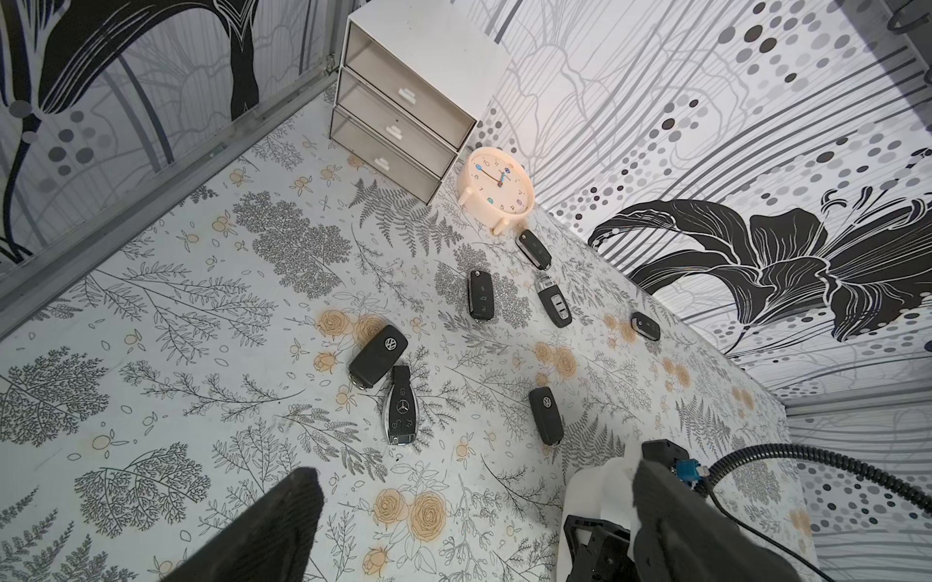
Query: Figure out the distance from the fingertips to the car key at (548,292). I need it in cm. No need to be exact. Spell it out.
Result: forty-three centimetres
